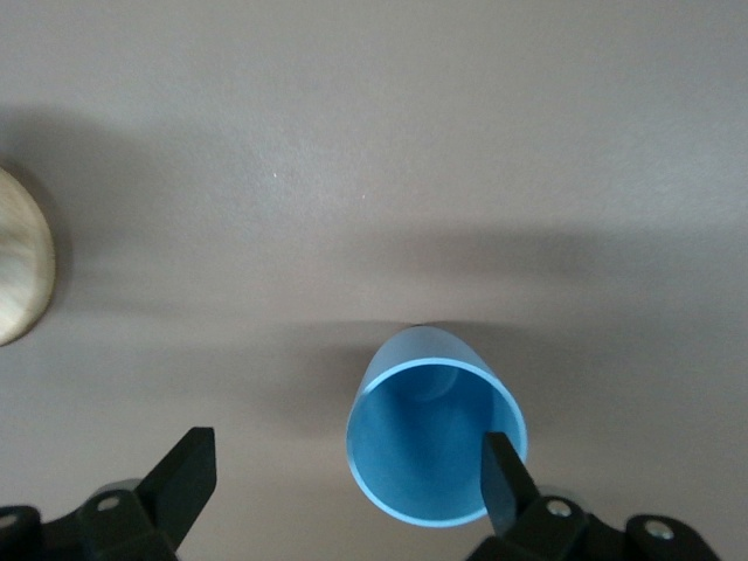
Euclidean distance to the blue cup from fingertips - 14 cm
